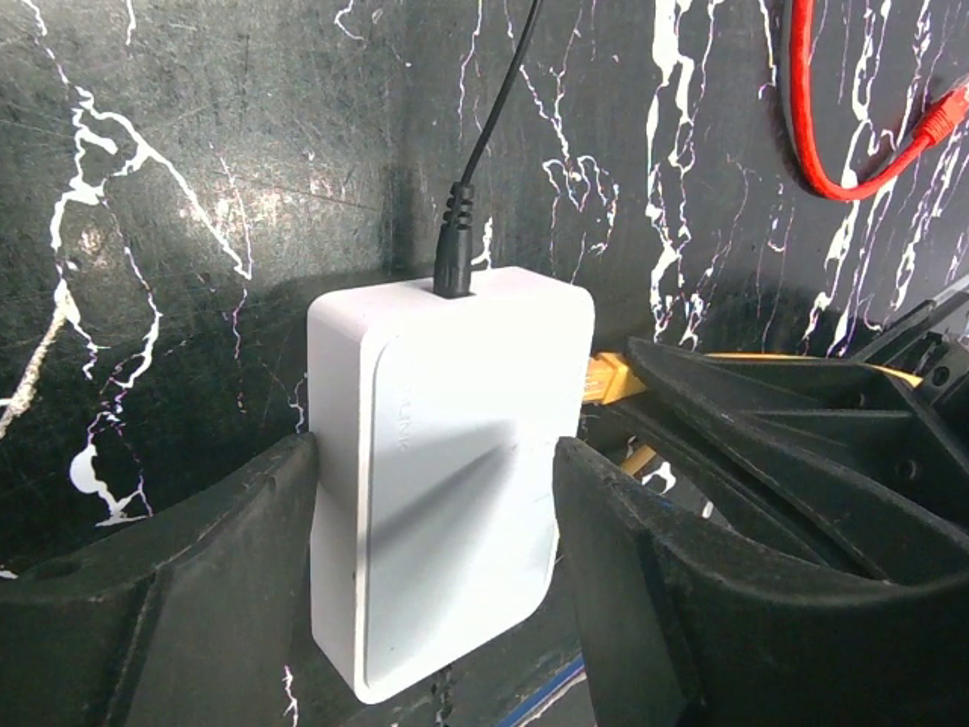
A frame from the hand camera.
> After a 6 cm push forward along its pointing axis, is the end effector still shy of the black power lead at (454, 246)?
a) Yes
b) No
b)
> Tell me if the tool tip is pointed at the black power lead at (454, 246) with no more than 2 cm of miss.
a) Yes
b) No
b)
